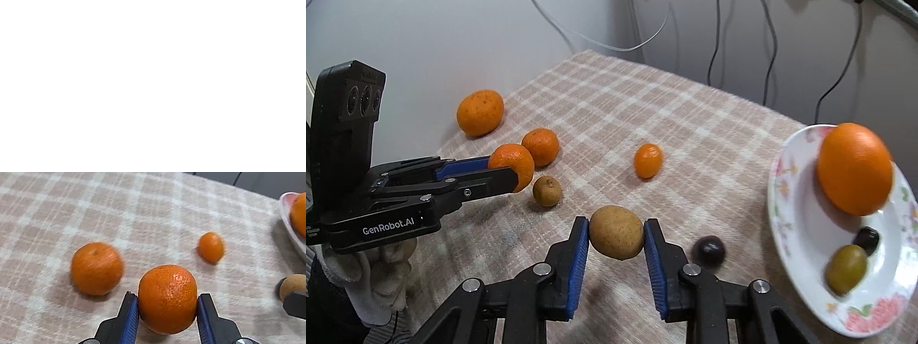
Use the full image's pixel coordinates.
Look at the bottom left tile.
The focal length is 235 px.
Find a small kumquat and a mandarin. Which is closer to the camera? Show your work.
Small kumquat: pixel (210, 247), depth ≈ 21.5 cm
Mandarin: pixel (168, 298), depth ≈ 10.9 cm
Comparison: 10.9 < 21.5
Closer to the camera: mandarin
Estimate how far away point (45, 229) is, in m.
0.192
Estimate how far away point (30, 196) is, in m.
0.213
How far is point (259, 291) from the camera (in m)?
0.214
